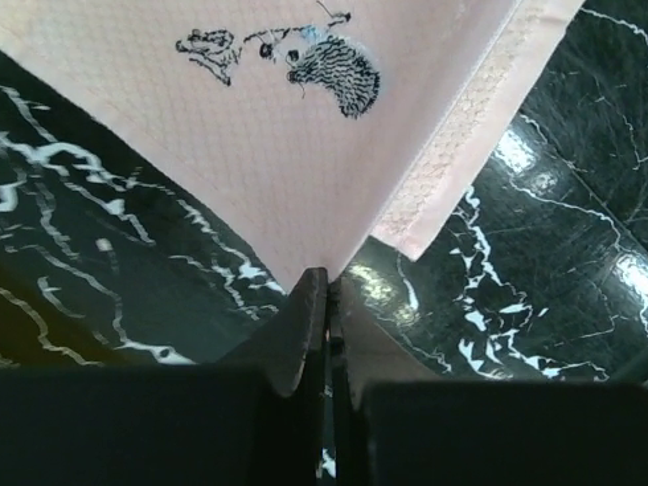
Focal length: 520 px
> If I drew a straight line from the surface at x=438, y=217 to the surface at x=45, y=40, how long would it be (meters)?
Around 0.182 m, point to point.
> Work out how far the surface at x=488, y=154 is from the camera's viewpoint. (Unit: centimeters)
It's roughly 23.8 cm from the lens.
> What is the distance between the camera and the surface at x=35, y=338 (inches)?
Somewhere near 10.6 in.
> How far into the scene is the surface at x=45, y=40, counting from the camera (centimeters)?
It's 19.4 cm away.
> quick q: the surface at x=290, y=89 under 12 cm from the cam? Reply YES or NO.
NO
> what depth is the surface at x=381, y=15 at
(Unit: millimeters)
Depth: 172 mm.
